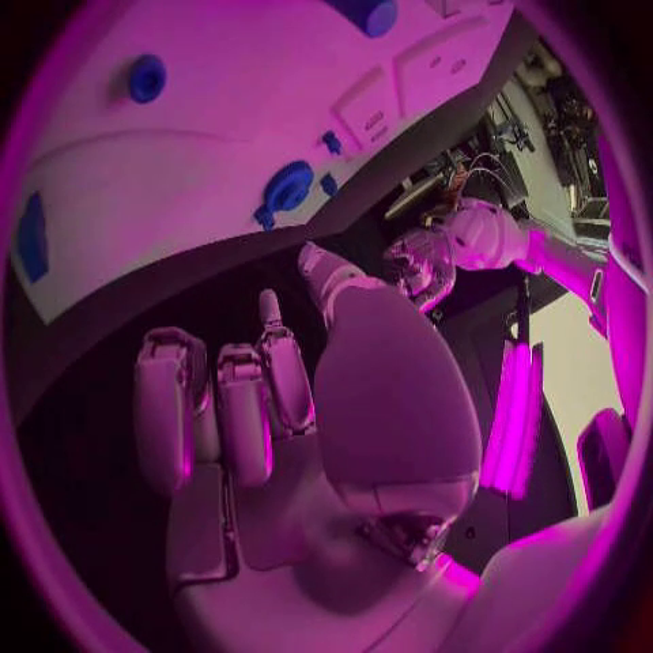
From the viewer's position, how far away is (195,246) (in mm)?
159

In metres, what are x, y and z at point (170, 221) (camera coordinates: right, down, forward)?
(-0.118, -0.066, 0.106)

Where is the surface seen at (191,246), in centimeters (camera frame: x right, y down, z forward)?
(-13.3, -6.6, 15.4)

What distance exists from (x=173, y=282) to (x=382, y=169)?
1.352ft

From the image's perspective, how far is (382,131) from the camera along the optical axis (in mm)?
169

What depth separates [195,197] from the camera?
10.8 cm

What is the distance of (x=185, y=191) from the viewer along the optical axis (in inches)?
3.75

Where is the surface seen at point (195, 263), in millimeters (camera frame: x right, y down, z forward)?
(-162, -66, 198)

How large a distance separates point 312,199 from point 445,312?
10.990 ft

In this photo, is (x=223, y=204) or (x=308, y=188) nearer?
(x=223, y=204)

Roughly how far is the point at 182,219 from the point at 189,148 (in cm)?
5.9

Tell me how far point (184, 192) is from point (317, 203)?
0.238 m

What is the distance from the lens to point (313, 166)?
18.5 cm

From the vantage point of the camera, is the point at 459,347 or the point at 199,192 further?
the point at 459,347

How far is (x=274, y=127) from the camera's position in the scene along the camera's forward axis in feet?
0.331

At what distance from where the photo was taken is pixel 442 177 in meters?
1.086

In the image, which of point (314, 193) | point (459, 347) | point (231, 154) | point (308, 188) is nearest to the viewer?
point (231, 154)

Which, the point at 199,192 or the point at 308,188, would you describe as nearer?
the point at 199,192

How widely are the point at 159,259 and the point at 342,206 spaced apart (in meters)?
0.395

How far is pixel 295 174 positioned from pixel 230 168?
0.231 feet

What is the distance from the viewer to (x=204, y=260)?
212 mm

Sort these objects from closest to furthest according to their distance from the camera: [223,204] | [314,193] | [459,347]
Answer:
1. [223,204]
2. [314,193]
3. [459,347]

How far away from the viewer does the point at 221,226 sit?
0.166 meters
